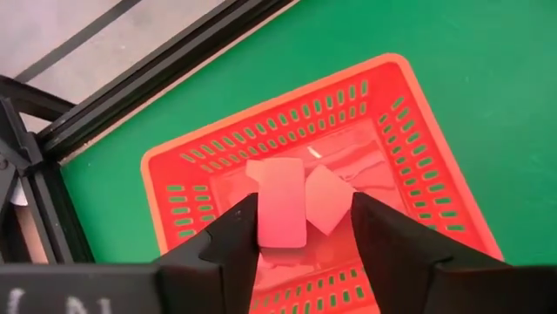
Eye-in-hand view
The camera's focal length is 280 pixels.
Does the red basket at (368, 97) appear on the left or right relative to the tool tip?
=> right
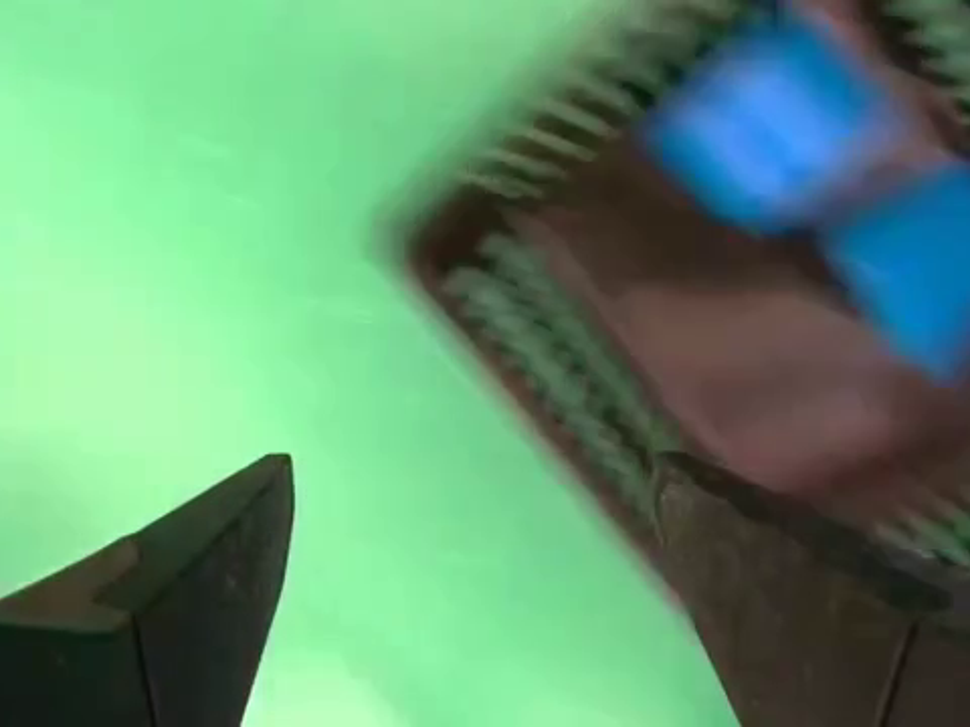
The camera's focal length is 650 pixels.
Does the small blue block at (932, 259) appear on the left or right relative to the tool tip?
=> right
